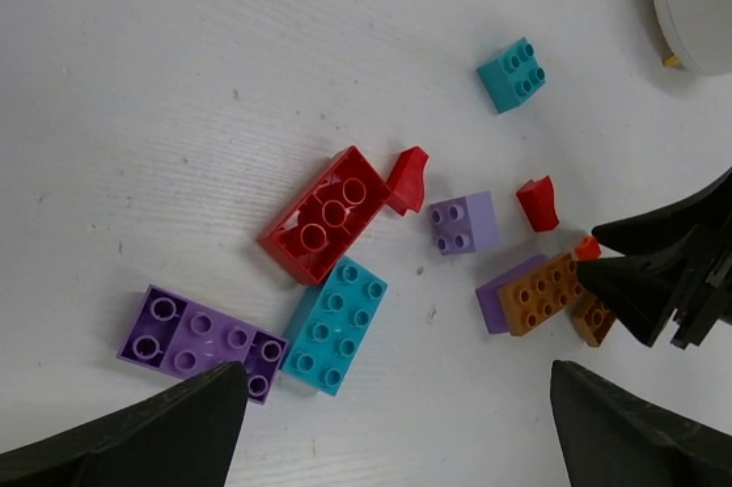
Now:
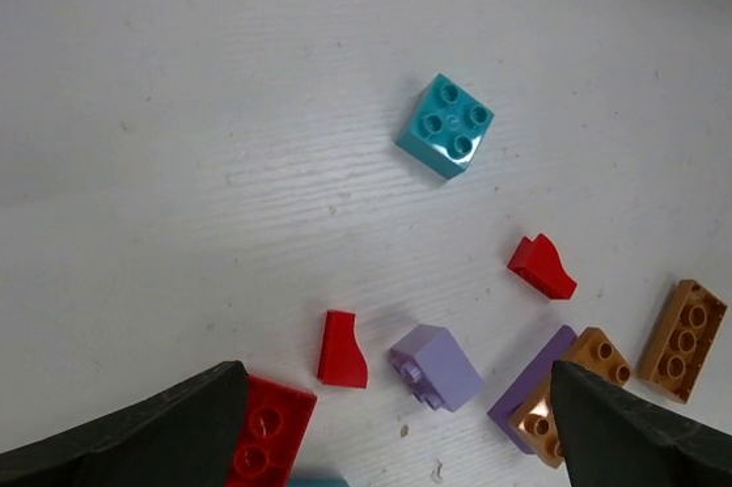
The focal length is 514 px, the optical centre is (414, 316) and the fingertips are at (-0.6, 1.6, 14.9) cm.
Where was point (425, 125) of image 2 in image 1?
[509, 61]
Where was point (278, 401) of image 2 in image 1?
[366, 179]
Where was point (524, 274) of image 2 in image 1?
[527, 201]
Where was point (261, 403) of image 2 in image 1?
[354, 175]
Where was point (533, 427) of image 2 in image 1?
[518, 293]
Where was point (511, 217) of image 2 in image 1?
[527, 162]
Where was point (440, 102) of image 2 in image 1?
[521, 53]
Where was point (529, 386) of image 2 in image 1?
[512, 277]
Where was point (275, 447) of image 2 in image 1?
[352, 215]
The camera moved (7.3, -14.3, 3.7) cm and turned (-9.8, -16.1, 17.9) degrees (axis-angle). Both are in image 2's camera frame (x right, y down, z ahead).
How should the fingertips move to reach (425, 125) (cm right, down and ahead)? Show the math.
Same point in image 1: (509, 61)
Lens distortion: small
With the camera's turn undone = (509, 61) rotated by (9.8, 16.1, -17.9) degrees = (570, -132)
Disparity in y = -132 - 125 = -257 px
Pixels from centre = -132 - 316 = -448 px
Depth = (focal length × move down - pixels from centre × move ahead) / disparity = (514 × (-14.3) - (-448) × 3.7) / (-257) = (-7350.2 - (-1657.6)) / (-257) = -5692.6 / (-257) = 22.2 cm
Right of the camera = (x - centre x) × depth / focal length = (425 - 414) × 22.2 / 514 = 0.5 cm
Down from the camera = (y - centre y) × depth / focal length = (125 - 316) × 22.2 / 514 = -8.2 cm
Offset = (right, down, depth) - fingertips = (0.5, -8.2, 22.2) - (-0.6, 1.6, 14.9) = (1.1, -9.8, 7.3) cm
Would closing now pinch that exact spot? no
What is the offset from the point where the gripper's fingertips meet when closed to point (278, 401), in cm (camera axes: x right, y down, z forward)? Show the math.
Same point in image 1: (366, 179)
Lens distortion: small
With the camera's turn undone = (366, 179) rotated by (9.8, 16.1, -17.9) degrees = (454, 80)
Disparity in y = 80 - 401 = -321 px
Pixels from centre = 80 - 316 = -236 px
Depth = (focal length × move down - pixels from centre × move ahead) / disparity = (514 × (-14.3) - (-236) × 3.7) / (-321) = (-7350.2 - (-873.2)) / (-321) = -6477 / (-321) = 20.2 cm
Right of the camera = (x - centre x) × depth / focal length = (278 - 414) × 20.2 / 514 = -5.3 cm
Down from the camera = (y - centre y) × depth / focal length = (401 - 316) × 20.2 / 514 = 3.3 cm
Offset = (right, down, depth) - fingertips = (-5.3, 3.3, 20.2) - (-0.6, 1.6, 14.9) = (-4.7, 1.7, 5.3) cm
Would closing now pinch that exact spot? no
